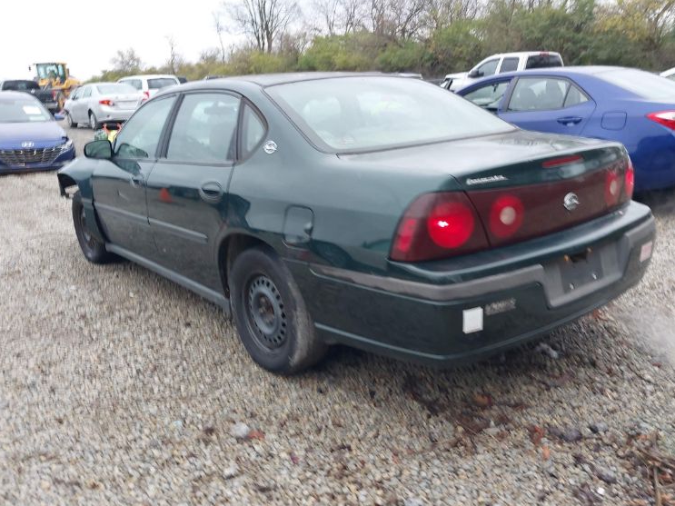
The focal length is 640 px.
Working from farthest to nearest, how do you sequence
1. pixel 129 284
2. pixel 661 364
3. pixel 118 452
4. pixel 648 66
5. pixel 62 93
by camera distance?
pixel 62 93
pixel 648 66
pixel 129 284
pixel 661 364
pixel 118 452

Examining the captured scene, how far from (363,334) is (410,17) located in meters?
39.2

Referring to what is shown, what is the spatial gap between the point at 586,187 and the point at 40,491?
8.65ft

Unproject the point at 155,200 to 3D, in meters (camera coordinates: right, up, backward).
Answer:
(-1.14, 0.33, -3.99)

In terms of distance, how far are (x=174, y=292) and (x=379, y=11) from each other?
40.1 meters

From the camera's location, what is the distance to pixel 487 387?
313 centimetres

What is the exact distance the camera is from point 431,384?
10.5 feet

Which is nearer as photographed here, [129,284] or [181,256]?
[181,256]

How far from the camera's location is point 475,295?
243cm

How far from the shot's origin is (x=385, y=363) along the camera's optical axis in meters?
3.43

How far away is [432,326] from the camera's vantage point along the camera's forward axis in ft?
8.00

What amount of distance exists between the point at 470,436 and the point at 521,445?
0.22 m

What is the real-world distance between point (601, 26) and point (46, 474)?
27.8m

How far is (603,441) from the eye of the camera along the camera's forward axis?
265 cm

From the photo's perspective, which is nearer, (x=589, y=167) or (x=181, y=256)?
(x=589, y=167)

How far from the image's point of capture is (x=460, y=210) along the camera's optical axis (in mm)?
2472

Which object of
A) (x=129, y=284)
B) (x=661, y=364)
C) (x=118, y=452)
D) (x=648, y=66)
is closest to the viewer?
(x=118, y=452)

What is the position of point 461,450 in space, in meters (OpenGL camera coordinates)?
(0.52, -0.83, -2.67)

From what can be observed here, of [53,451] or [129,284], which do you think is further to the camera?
[129,284]

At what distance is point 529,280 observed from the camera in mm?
2546

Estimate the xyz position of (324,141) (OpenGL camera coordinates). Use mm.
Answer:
(-61, 534, -3041)

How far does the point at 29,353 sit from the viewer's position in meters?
3.77

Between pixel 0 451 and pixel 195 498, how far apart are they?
3.28 feet
